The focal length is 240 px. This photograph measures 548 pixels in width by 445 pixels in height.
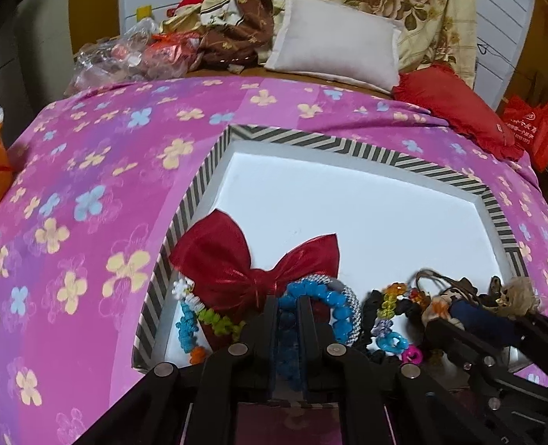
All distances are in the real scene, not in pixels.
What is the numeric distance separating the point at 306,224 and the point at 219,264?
8.7 centimetres

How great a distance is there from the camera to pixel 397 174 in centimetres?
24.1

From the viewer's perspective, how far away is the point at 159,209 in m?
0.201

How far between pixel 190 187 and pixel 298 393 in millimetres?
156

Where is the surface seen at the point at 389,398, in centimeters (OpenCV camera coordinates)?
(3.7, 5.6, 5.5)

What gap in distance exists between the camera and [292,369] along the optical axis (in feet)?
0.355

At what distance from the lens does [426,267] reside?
0.583 ft

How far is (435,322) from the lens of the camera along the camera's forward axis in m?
0.107

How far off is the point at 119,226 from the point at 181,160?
9.3 centimetres

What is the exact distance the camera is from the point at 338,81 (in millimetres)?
587

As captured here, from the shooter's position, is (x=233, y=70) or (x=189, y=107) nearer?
(x=189, y=107)

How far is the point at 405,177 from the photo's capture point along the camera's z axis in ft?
0.792

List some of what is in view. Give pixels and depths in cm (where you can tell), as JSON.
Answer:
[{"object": "silver-white ring bracelet", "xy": [351, 304]}, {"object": "pink floral bedspread", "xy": [94, 214], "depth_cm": 19.0}, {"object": "red bow", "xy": [221, 260], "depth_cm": 13.9}, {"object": "striped-rim tray", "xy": [367, 151], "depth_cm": 23.0}, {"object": "blue bead bracelet", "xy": [332, 303]}]

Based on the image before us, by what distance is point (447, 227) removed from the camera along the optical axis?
0.692 ft

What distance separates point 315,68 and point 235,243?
2.112ft

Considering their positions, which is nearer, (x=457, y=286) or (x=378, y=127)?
(x=457, y=286)

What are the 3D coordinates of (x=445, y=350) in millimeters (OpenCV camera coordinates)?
(97, 71, 95)

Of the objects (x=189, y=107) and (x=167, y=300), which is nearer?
(x=167, y=300)
